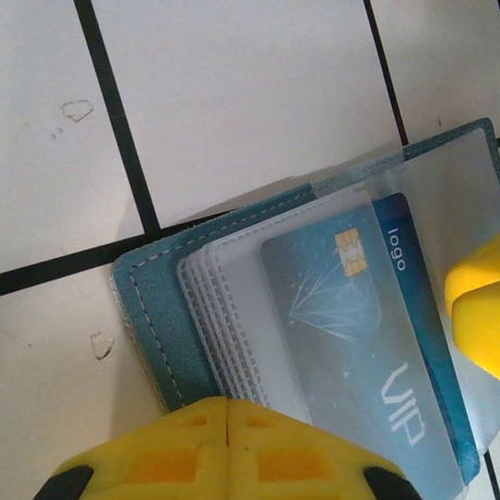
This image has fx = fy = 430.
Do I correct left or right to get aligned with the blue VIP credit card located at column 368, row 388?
right
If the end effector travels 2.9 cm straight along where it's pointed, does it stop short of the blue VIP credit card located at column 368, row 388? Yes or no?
no
